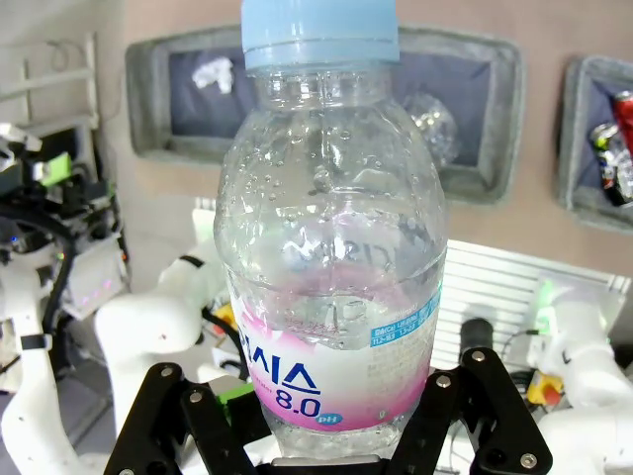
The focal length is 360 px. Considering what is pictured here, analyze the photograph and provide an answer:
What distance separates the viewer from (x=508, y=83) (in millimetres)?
398

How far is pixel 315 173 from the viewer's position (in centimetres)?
7.5

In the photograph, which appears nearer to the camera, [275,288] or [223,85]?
[275,288]

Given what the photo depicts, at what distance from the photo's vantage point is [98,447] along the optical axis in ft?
10.206

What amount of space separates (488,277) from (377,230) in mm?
719

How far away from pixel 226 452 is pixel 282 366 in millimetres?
27

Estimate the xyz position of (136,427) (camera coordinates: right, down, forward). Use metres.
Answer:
(-0.052, 0.052, 0.088)

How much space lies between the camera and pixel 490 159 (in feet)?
1.512

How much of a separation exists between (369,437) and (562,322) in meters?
0.682

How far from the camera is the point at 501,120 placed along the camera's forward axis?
16.83 inches

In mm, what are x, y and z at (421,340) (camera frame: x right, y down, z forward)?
(28, 25, 91)

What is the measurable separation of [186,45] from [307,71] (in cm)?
60.8

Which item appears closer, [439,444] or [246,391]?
[439,444]

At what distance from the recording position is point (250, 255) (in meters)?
0.080

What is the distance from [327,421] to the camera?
93 mm

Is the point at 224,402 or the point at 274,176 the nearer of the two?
the point at 274,176

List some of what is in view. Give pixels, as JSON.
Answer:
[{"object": "small clear bottle", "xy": [331, 237]}]

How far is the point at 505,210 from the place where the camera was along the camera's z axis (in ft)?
1.629
